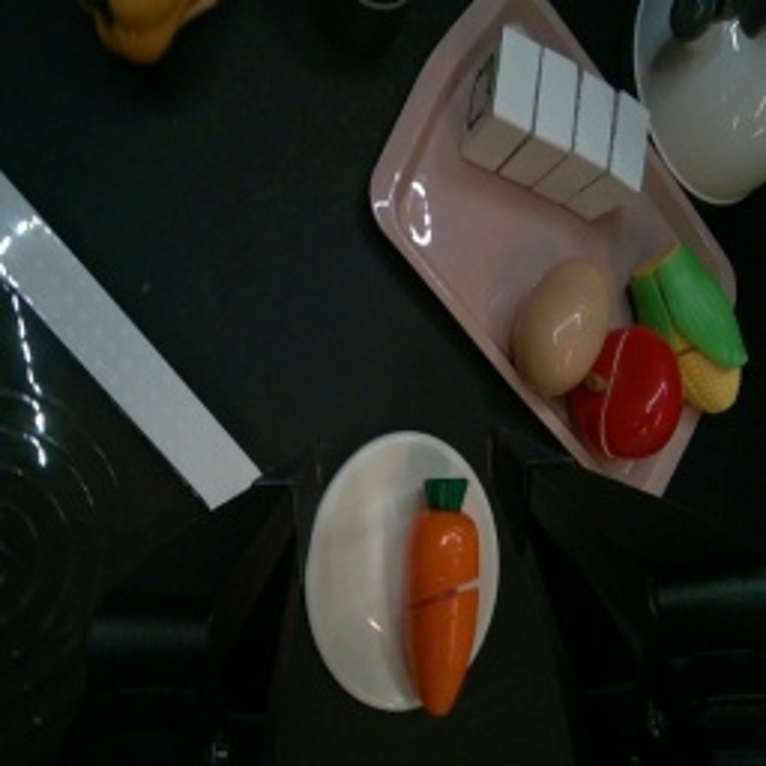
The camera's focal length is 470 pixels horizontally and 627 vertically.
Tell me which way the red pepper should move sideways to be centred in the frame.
Left

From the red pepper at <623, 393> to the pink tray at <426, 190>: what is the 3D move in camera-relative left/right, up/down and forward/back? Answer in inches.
Left 3.8 inches; up 3.2 inches; forward 0.7 inches

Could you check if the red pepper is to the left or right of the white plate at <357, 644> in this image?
Right

